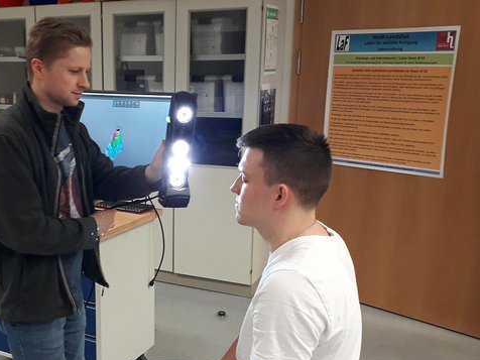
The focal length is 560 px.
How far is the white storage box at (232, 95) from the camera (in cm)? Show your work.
Opposite edges: (230, 78), (230, 113)
Real span ~ 21.2 cm
Apparent span = 113 - 78 = 35 px
Distance from the camera = focal length * real span / apparent span = 560 * 21.2 / 35 = 339.2 cm
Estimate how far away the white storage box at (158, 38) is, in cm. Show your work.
Opposite edges: (157, 20), (160, 55)
Real span ~ 21.5 cm
Apparent span = sqrt((160 - 157)**2 + (55 - 20)**2) = 35 px
Distance from the camera = focal length * real span / apparent span = 560 * 21.5 / 35 = 344.0 cm
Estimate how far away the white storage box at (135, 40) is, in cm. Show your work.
Opposite edges: (138, 21), (138, 56)
Real span ~ 21.2 cm
Apparent span = 56 - 21 = 35 px
Distance from the camera = focal length * real span / apparent span = 560 * 21.2 / 35 = 339.2 cm
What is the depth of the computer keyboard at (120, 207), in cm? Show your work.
Opposite edges: (94, 207), (153, 207)
Real span ~ 23.7 cm
Apparent span = 153 - 94 = 59 px
Distance from the camera = focal length * real span / apparent span = 560 * 23.7 / 59 = 224.9 cm
